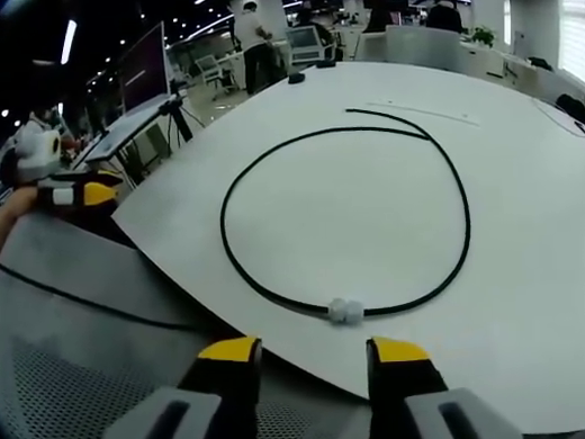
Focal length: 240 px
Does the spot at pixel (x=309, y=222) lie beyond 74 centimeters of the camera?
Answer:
no
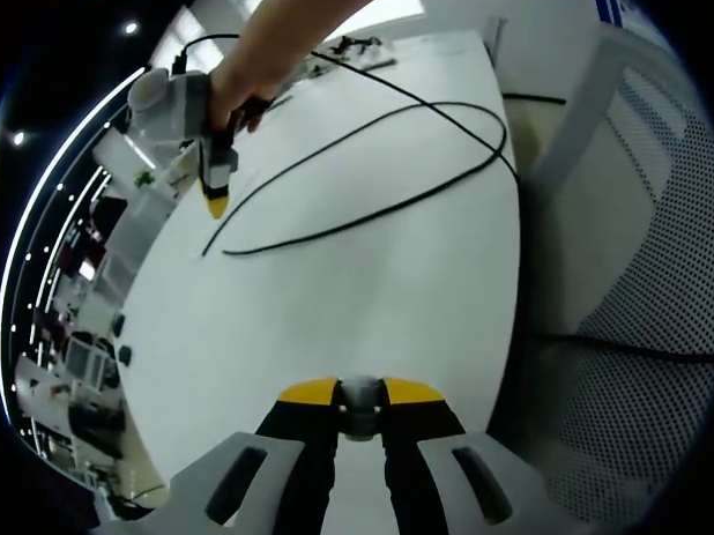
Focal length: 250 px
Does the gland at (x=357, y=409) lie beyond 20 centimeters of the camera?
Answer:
no
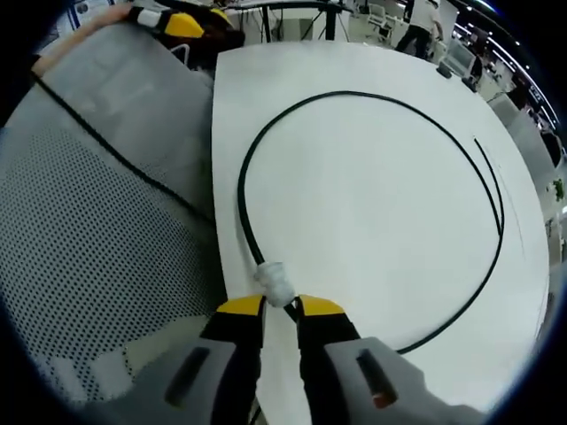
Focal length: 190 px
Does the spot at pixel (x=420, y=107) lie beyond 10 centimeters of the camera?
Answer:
yes
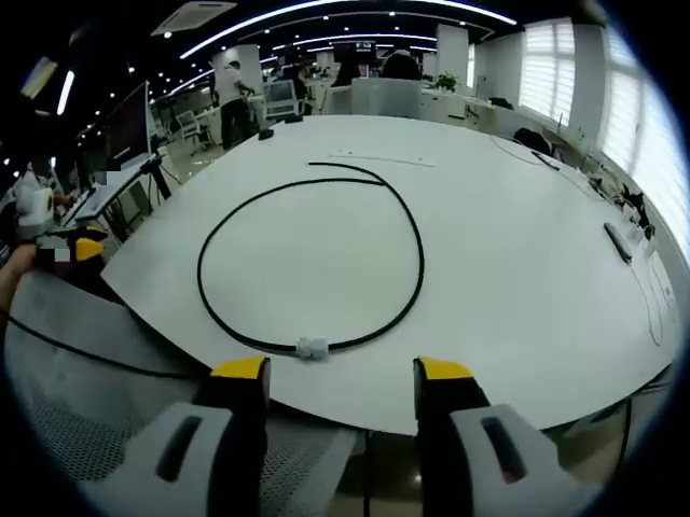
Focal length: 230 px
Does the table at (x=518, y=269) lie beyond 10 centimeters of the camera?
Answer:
yes
